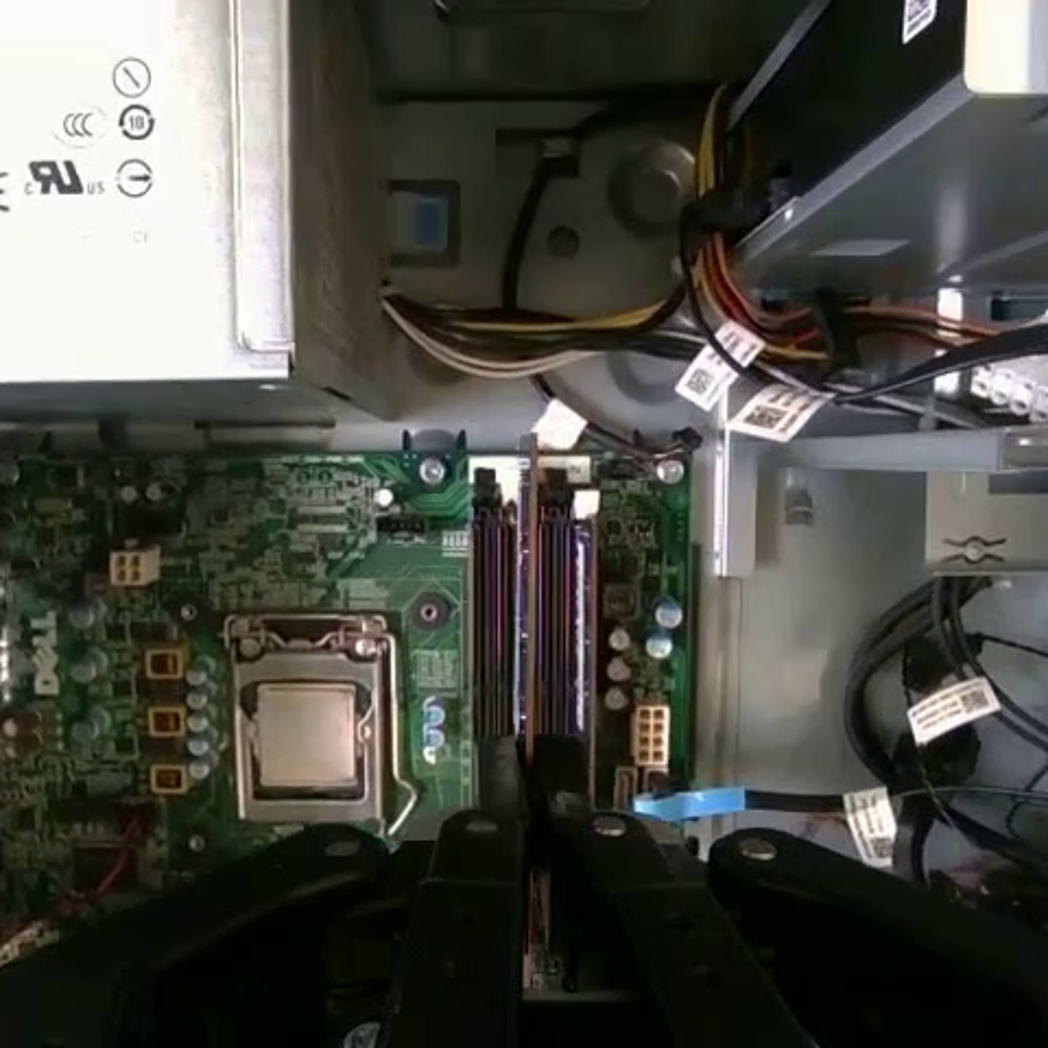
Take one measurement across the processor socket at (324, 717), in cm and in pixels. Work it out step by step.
Actual span ≈ 4.9 cm
Opposite edges: (234, 720), (393, 716)
Span in the image = √((393 - 234)² + (720 - 716)²) = 159 px
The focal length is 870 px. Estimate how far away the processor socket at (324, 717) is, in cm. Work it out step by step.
Distance = focal length · actual span / span in the image = 870 · 4.9 / 159 = 26.8 cm
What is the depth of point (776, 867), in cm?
10.5
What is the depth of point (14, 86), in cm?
11.8
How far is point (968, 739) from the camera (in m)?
0.263
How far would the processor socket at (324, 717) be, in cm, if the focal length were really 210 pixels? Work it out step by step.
Distance = focal length · actual span / span in the image = 210 · 4.9 / 159 = 6.5 cm
